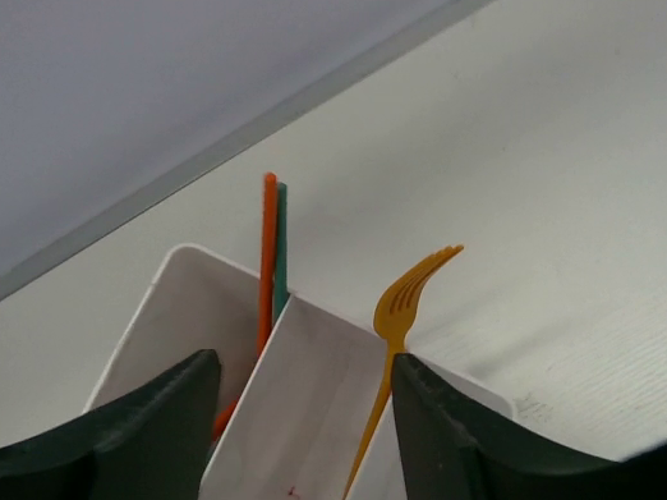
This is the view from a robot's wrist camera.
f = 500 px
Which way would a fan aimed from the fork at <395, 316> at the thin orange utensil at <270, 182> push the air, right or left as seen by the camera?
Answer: Left
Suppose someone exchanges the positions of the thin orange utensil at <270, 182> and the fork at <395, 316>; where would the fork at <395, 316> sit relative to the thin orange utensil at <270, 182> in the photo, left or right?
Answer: Left
